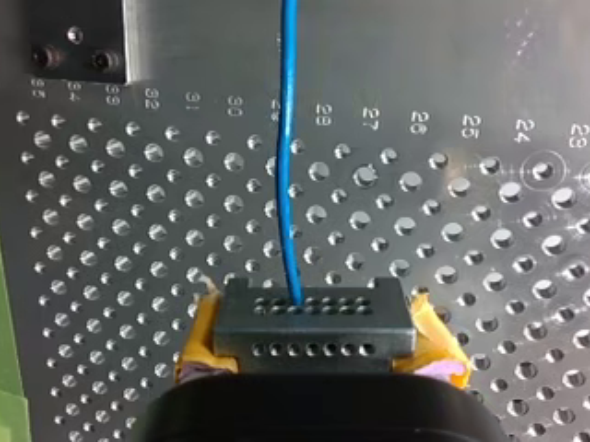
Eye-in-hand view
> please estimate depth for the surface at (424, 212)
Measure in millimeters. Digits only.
237
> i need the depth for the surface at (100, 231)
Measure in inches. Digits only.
11.2
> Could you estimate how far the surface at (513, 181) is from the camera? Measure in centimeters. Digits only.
22.3
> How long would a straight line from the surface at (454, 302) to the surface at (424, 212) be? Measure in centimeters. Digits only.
4.4
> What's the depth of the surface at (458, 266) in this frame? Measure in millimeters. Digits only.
240
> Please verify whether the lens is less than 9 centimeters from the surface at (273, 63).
no
